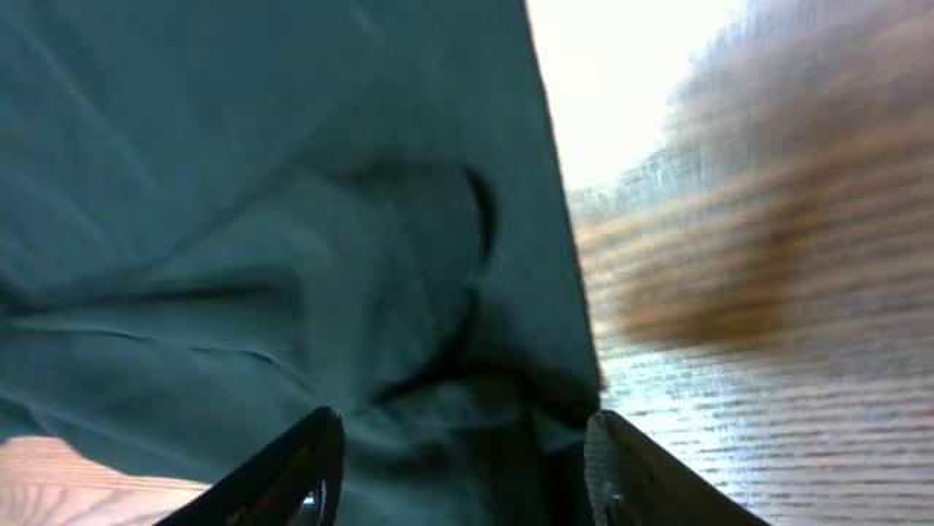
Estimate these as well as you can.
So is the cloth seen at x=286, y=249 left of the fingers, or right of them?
left
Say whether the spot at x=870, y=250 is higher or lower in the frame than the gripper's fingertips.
higher
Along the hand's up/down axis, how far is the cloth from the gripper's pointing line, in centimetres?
up: 1.0 cm
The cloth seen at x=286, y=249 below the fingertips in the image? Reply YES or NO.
NO
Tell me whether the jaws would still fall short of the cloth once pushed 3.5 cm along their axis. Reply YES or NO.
YES
